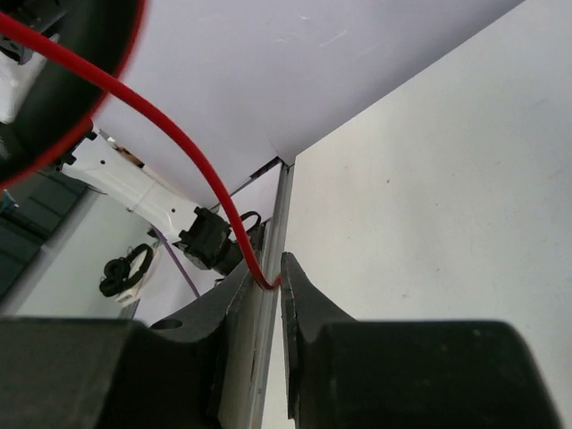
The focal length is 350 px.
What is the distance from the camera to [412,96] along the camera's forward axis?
622 mm

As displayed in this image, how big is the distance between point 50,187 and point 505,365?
2803mm

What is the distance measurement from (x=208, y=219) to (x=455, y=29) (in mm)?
556

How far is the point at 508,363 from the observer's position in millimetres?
31

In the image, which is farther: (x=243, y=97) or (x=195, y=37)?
(x=243, y=97)

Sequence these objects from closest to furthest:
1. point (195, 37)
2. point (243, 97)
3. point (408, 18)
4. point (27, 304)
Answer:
point (408, 18), point (195, 37), point (243, 97), point (27, 304)

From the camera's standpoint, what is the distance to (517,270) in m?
0.318

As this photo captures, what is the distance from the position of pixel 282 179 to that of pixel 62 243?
2.011 m

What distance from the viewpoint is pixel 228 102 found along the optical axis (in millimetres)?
762

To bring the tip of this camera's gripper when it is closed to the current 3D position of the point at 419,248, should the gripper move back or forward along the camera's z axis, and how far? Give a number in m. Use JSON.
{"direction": "forward", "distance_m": 0.262}

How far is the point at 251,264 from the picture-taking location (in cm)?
12.4

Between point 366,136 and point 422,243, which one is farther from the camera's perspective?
point 366,136

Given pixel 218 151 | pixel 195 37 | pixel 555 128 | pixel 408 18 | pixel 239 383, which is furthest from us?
pixel 218 151

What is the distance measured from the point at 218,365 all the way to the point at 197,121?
80.5 cm

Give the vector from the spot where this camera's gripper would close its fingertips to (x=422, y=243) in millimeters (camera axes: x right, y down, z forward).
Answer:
(167, 11, 264)

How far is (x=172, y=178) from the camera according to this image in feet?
3.013

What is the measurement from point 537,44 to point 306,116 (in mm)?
425

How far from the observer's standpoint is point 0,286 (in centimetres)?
197.0

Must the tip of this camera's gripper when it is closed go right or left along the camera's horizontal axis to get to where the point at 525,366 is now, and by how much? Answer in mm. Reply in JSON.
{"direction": "right", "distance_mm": 28}

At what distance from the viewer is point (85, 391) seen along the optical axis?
30mm

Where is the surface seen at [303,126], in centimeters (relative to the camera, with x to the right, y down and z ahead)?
(3.9, -21.1, 79.2)

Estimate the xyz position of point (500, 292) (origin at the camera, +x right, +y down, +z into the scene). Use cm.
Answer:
(19.6, 6.7, 31.8)

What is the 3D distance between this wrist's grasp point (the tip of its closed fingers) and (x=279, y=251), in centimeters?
47.6

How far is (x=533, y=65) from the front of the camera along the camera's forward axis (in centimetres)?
46.0

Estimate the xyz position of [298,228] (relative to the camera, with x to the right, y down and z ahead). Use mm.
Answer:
(21, 15, 621)

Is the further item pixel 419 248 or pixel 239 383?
pixel 419 248

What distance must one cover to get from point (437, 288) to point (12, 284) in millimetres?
2417
